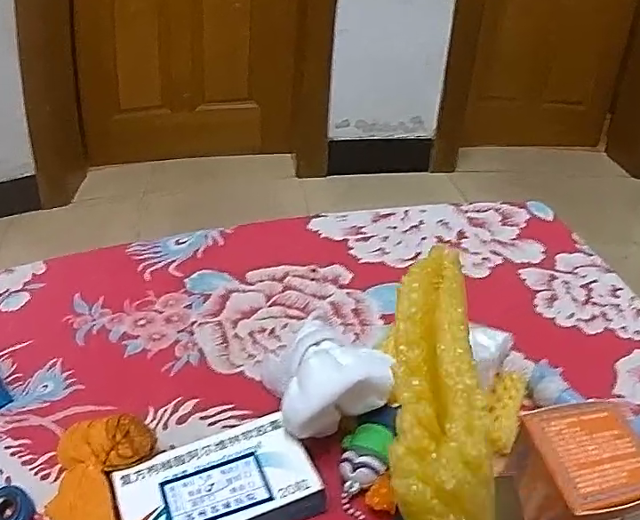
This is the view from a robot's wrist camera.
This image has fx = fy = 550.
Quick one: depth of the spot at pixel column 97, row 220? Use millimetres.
1611 mm
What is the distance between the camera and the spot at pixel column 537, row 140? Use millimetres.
2089 mm
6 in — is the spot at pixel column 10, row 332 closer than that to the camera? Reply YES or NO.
NO
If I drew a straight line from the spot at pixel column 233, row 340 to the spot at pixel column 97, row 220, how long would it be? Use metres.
1.455 m
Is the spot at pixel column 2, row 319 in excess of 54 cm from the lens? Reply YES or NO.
NO
